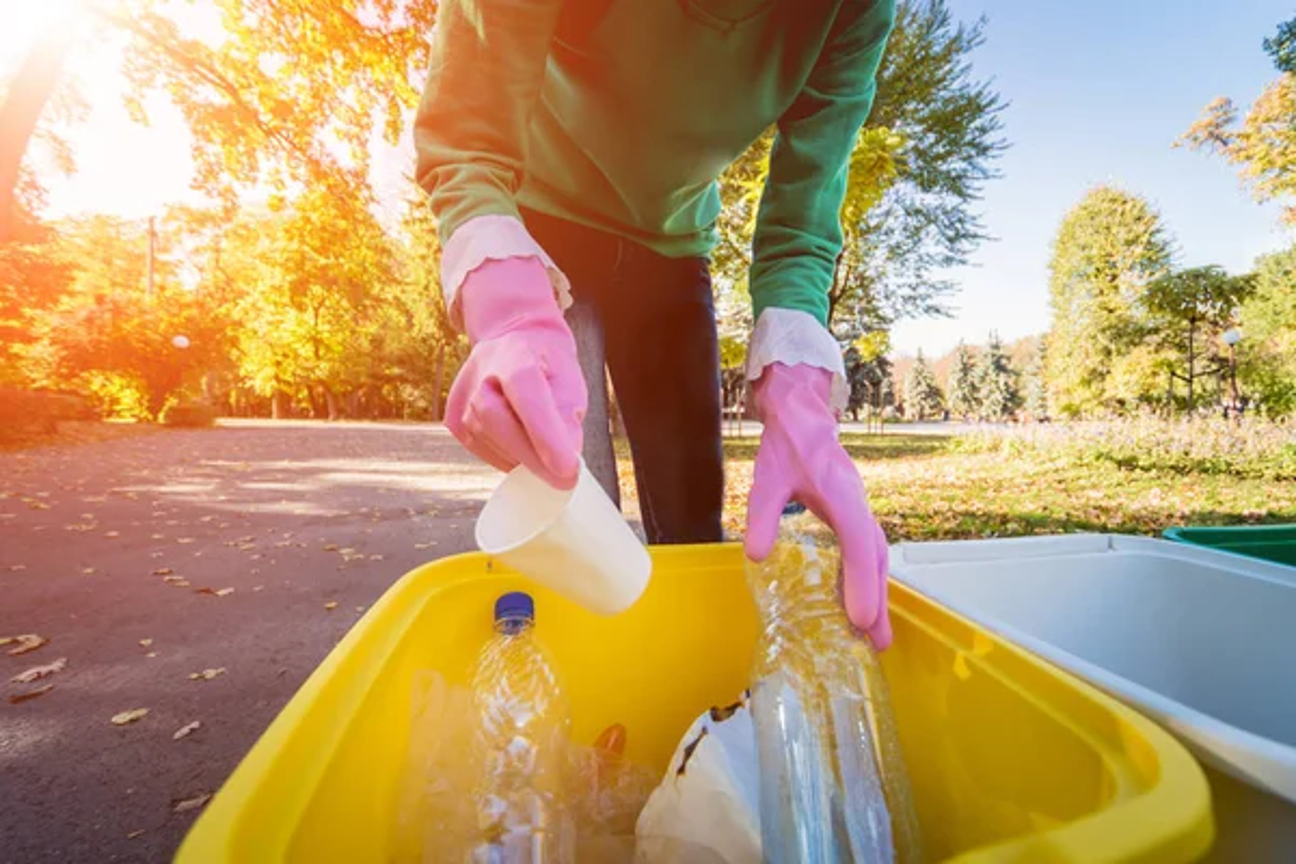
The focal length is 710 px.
Prompt: Tell me how far into the scene the dark jeans sits, measured from the camera.
Response: 991 mm

